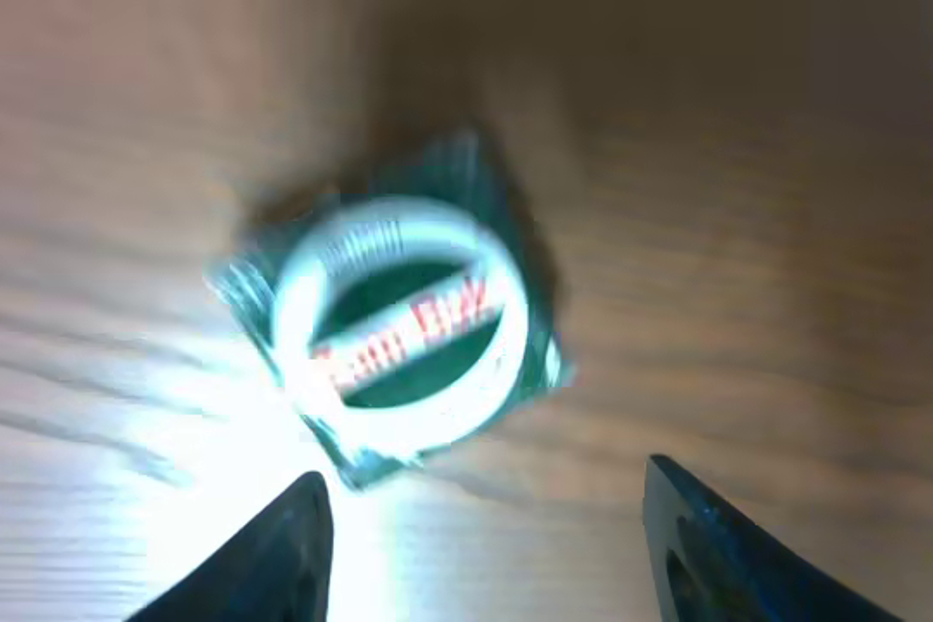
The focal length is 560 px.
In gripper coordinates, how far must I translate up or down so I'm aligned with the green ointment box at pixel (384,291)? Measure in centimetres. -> up by 2.7
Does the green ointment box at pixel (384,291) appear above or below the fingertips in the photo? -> above
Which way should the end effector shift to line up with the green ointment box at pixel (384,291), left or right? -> left
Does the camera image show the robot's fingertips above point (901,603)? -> yes
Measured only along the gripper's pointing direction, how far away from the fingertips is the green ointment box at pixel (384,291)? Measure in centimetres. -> 3.4
